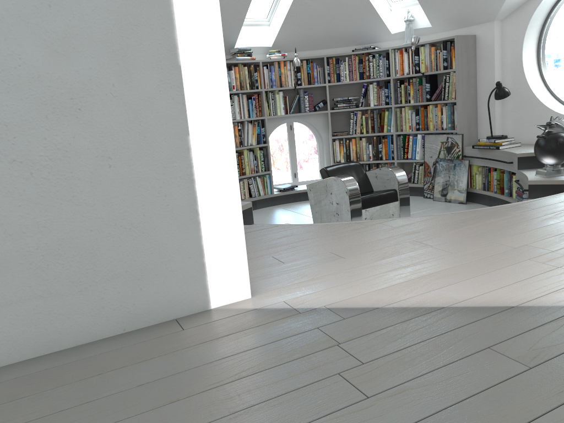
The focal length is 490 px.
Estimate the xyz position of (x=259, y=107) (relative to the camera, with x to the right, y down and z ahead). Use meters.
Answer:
(-0.31, -1.25, 6.86)

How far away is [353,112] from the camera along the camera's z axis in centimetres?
728

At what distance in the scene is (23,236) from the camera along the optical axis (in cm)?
148

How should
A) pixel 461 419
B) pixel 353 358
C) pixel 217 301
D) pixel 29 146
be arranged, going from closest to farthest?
pixel 461 419 < pixel 353 358 < pixel 29 146 < pixel 217 301

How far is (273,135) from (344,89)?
86.9ft

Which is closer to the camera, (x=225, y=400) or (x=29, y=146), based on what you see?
(x=225, y=400)

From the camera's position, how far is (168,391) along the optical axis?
1273 millimetres

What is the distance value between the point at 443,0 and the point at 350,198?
9.52 ft

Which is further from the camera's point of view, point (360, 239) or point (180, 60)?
point (360, 239)

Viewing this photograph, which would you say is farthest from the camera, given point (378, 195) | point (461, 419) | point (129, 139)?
point (378, 195)

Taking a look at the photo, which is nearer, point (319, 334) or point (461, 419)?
point (461, 419)

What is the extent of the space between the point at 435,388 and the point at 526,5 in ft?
18.6

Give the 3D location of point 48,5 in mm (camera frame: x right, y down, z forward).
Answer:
(-685, -561, 1434)

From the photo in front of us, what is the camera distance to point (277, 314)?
168 cm

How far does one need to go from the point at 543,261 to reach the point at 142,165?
1585 mm

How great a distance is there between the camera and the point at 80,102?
1503 mm

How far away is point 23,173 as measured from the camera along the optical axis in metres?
1.46

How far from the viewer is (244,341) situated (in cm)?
151

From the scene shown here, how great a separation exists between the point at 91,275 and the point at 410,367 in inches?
40.0

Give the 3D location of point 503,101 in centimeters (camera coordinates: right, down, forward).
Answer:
(274, -118, 604)

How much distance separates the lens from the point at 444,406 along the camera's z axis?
43.6 inches

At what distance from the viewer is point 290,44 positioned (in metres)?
7.02

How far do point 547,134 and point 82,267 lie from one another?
4360 mm
